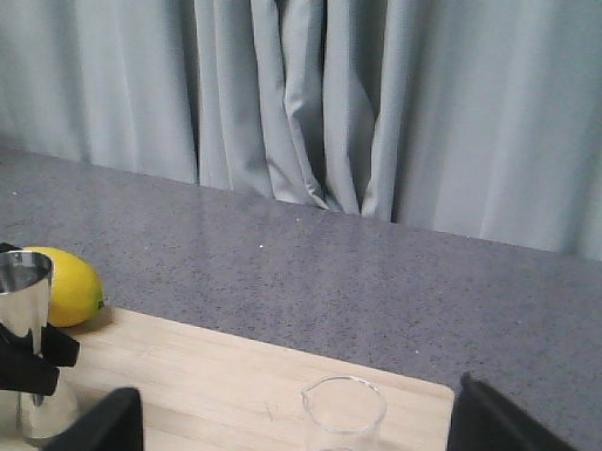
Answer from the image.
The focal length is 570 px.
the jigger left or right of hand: Left
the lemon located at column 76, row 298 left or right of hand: Left
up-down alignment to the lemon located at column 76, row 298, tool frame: Down by 112mm
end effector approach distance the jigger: 221mm
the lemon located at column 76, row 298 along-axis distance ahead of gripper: 325mm
